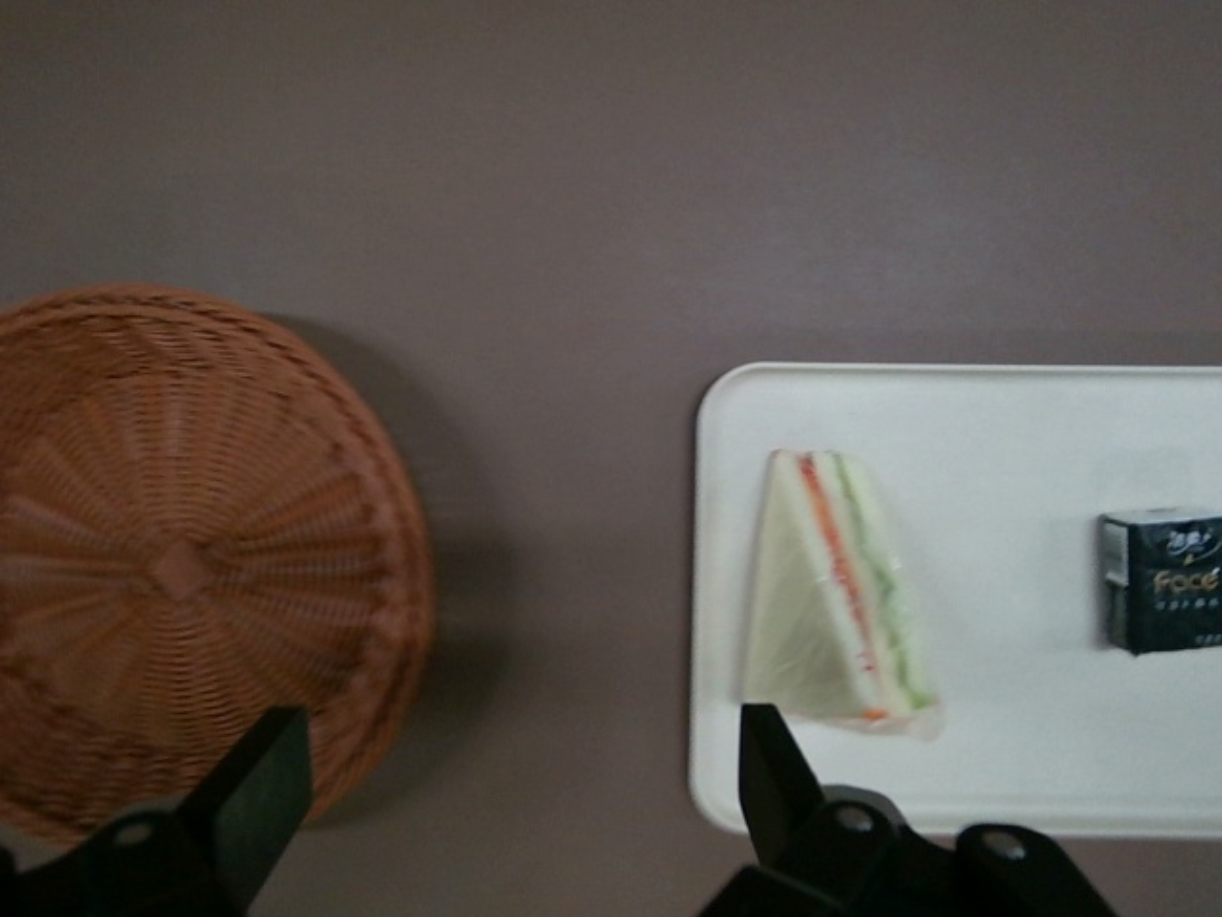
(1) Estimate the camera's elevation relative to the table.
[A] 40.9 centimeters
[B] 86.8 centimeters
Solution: A
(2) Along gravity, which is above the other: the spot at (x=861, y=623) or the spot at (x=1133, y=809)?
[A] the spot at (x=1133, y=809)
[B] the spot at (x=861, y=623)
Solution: B
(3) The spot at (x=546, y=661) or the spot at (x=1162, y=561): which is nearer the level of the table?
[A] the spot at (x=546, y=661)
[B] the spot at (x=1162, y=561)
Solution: A
